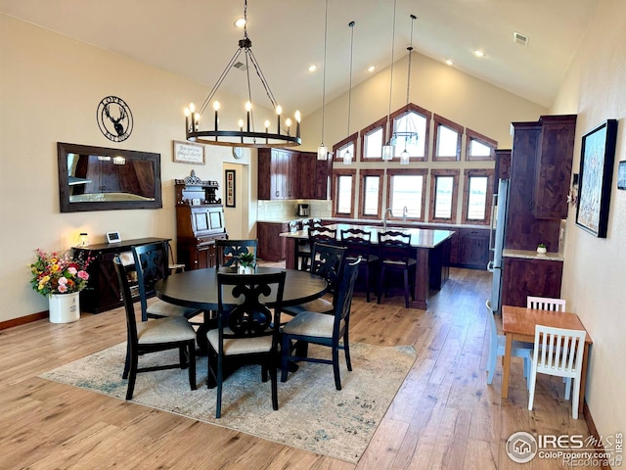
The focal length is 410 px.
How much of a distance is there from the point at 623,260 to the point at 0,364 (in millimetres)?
4695

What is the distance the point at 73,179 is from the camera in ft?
16.4

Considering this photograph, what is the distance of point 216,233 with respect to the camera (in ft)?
22.6

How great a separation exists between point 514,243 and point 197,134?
3652mm

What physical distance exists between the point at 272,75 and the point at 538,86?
4.45m

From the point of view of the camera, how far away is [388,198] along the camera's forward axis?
9.34m

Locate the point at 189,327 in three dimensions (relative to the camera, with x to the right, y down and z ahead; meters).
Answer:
(-0.95, 0.71, 3.16)

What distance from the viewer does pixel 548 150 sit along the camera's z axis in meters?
4.26

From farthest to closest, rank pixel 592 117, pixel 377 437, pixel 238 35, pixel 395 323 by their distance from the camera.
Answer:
1. pixel 238 35
2. pixel 395 323
3. pixel 592 117
4. pixel 377 437

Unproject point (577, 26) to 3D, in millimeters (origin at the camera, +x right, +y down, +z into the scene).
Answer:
(2450, -1925, 3826)

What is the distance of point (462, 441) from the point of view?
259 centimetres

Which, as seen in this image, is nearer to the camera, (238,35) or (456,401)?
(456,401)

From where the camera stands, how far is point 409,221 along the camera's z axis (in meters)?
9.14

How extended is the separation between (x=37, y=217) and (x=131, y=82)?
2.24 meters

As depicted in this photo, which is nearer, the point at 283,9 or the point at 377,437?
the point at 377,437

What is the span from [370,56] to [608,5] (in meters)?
5.73

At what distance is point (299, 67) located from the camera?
7.61 meters

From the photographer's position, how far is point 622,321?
2.23 m

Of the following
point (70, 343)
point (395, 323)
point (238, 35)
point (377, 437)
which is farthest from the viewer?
point (238, 35)

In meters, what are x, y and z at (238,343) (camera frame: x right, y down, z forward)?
(-0.52, 0.76, 2.89)

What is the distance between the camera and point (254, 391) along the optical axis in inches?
125

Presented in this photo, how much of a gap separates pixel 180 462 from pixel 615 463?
2.32 m
